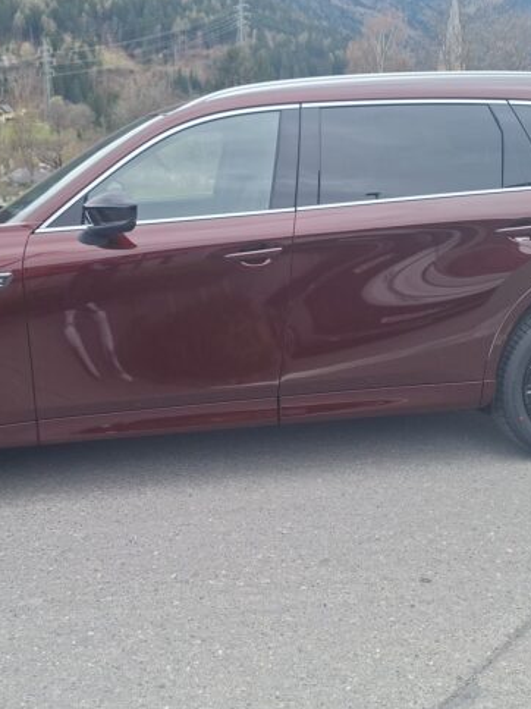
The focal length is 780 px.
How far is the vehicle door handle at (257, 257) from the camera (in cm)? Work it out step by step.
Endpoints: (223, 259), (283, 251)
Actual size: about 23.7 cm
Apparent size = sqrt((283 - 223)^2 + (259 - 251)^2) = 61 px
Distance from the camera = focal length * actual size / apparent size = 780 * 23.7 / 61 = 303.0 cm
